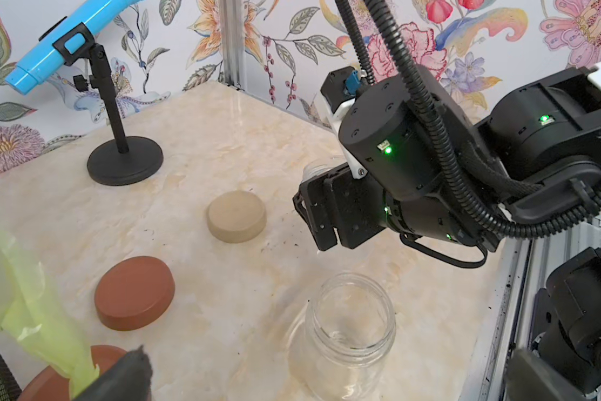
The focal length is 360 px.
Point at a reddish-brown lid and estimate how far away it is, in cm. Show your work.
Position in the image: (134, 294)
Endpoints: (123, 260), (145, 325)
Size in the image = sqrt((145 - 123)^2 + (325 - 260)^2) = 69 px
Real size: about 8.2 cm
Distance = focal length * real size / size in the image = 360 * 8.2 / 69 = 42.8 cm
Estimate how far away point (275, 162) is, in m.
0.653
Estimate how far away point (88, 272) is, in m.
0.449
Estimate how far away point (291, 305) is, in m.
0.445
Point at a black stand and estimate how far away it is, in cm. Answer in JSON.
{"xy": [123, 162], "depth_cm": 58.6}
